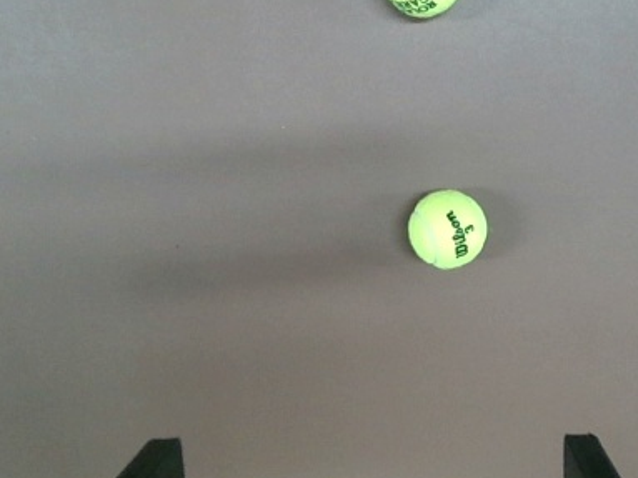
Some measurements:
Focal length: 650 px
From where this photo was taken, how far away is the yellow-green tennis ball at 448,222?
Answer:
Approximately 53.9 cm.
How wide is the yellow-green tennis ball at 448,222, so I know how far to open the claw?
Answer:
My estimate is 6.5 cm.
